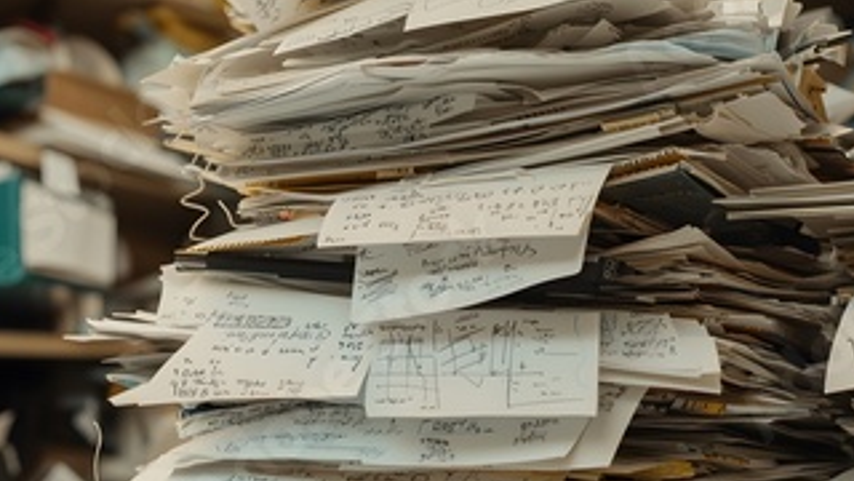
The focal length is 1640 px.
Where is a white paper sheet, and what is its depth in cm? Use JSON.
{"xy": [377, 436], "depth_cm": 86.2}
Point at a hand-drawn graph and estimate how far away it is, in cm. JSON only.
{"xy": [487, 364], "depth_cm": 83.1}
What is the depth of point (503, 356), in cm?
83.0
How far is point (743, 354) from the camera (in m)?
0.85
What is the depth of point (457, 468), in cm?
84.2
